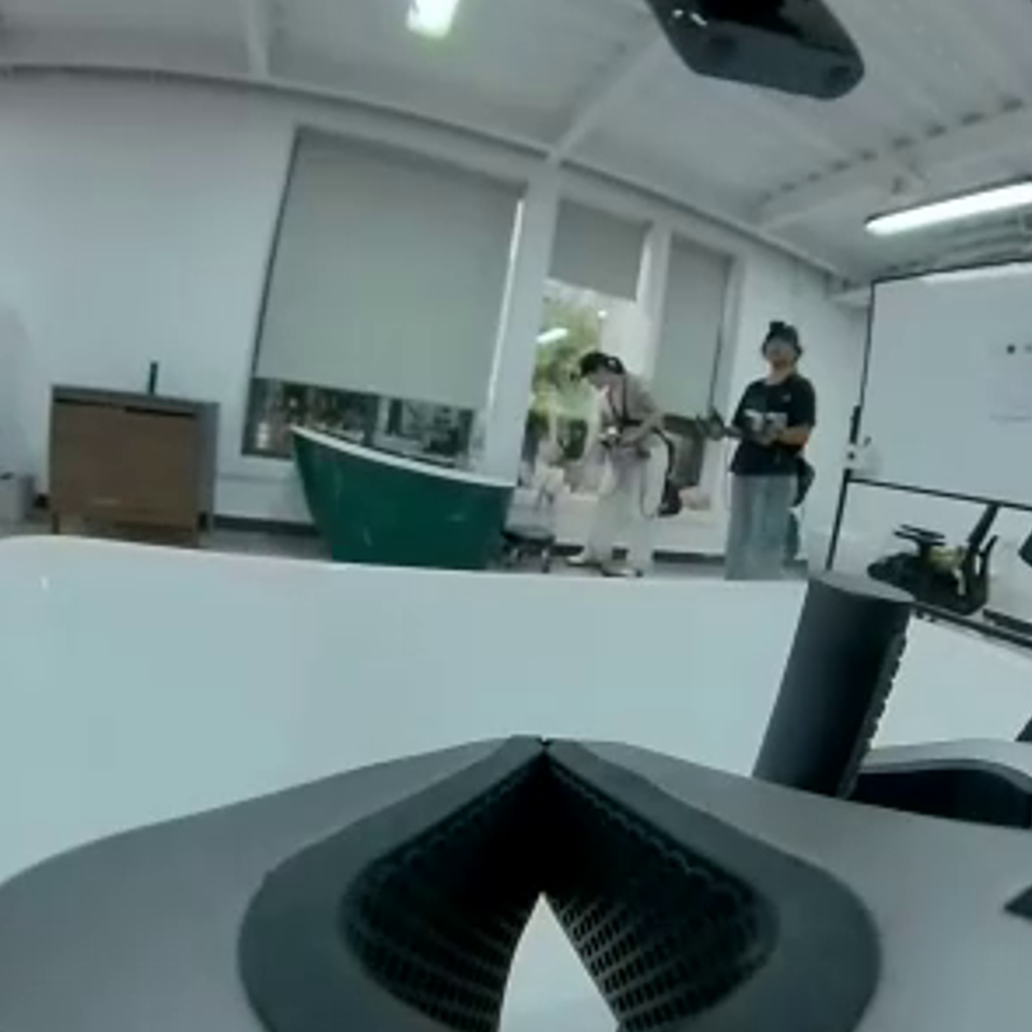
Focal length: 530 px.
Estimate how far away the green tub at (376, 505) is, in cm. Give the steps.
Physical size ~ 104.6 cm
Edges: (306, 491), (503, 541)
Size in the image = sqrt((503 - 306)**2 + (541 - 491)**2) = 203 px
Depth = focal length * physical size / size in the image = 530 * 104.6 / 203 = 273.1 cm
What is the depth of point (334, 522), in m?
2.534
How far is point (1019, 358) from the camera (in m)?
1.397
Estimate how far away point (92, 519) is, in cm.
212.7
